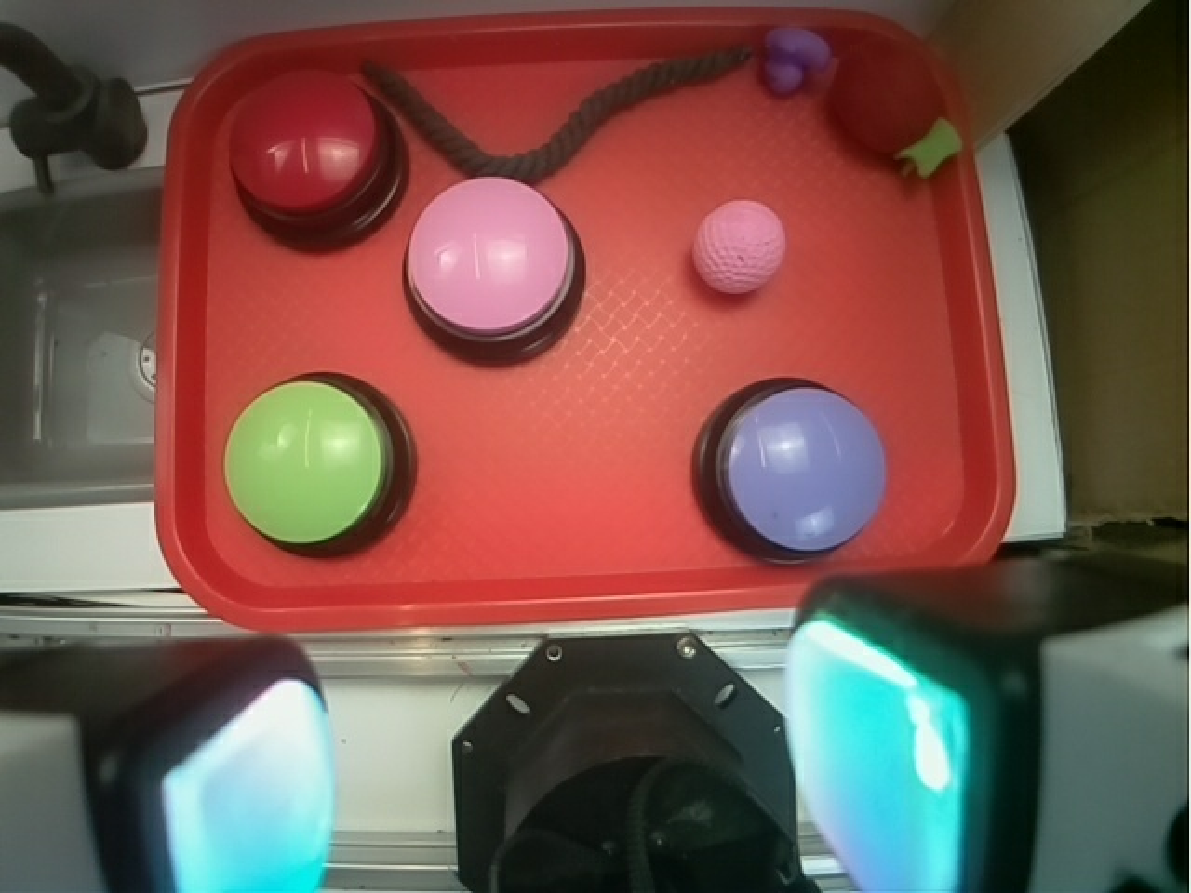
1 inch of clearance, enough for the small pink knitted ball? Answer yes or no.
no
will need to grip the pink button, how wide is it
Report lengths in inches.
3.2 inches
Estimate the camera's range to the red tray. Report lengths in inches.
12.2 inches
how far between the red tray at (596, 542) and the pink button at (488, 259)
Report lengths in inches.
5.8 inches
